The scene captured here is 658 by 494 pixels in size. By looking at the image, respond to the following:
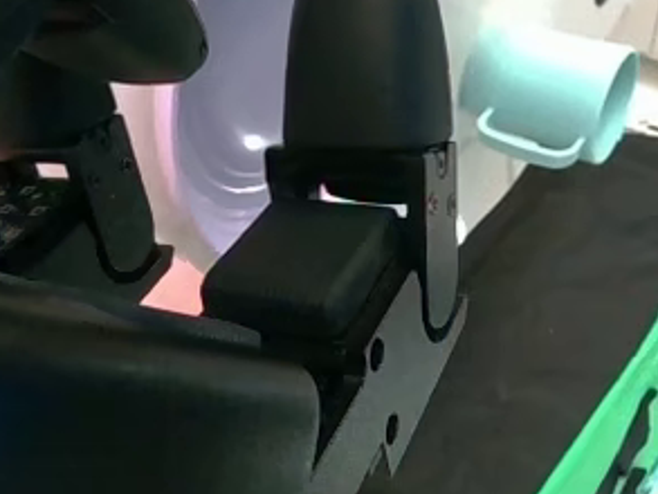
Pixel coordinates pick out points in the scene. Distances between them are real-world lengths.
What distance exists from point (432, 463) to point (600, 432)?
0.690ft

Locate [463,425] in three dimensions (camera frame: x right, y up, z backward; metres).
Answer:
(0.138, -0.182, -0.923)

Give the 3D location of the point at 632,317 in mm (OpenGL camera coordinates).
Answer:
(339, -78, -994)

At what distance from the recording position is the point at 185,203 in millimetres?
353

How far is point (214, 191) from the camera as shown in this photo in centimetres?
37.4

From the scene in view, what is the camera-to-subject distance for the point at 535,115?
54.9 cm

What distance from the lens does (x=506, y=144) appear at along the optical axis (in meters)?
0.542

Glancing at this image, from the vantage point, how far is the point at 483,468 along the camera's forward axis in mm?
902

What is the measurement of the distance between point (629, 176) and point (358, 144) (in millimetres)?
1021

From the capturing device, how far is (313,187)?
14.2cm

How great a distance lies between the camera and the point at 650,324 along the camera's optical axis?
992mm

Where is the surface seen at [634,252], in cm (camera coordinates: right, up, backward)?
(35.7, -0.6, -103.6)

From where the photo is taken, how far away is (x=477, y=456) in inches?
35.70

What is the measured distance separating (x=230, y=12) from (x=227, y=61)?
0.068 feet

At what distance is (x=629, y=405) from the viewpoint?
1.050m
